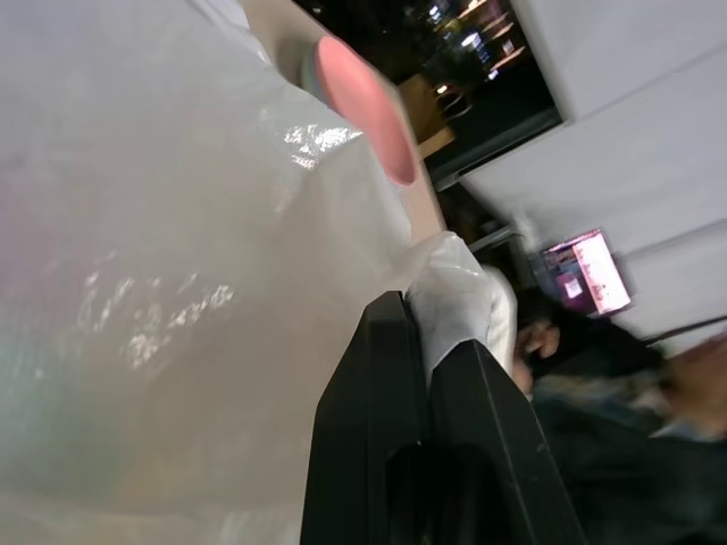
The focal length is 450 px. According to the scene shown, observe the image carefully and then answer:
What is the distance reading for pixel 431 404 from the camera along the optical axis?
6.5cm

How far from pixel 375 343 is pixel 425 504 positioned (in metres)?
0.02

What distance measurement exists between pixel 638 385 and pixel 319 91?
0.88m

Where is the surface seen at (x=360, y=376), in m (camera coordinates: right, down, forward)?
(0.000, 0.015, 0.067)

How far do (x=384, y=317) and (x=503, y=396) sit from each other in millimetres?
24

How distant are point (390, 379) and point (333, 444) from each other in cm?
1.2

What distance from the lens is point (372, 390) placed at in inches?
2.50

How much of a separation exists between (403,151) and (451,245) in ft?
1.62

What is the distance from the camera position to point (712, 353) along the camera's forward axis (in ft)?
2.76

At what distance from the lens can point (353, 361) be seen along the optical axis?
0.07 m

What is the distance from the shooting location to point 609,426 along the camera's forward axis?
0.88 m

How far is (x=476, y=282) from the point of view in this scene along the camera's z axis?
0.281 feet

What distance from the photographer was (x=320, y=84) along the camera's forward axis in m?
0.43

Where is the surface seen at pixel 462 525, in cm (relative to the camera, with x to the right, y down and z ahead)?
(1.3, 3.2, 5.7)

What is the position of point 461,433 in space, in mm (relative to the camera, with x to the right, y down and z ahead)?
(13, 21, 58)

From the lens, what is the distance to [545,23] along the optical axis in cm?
91.0

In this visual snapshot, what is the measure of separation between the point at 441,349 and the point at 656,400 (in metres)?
1.03

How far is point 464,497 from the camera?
0.06m
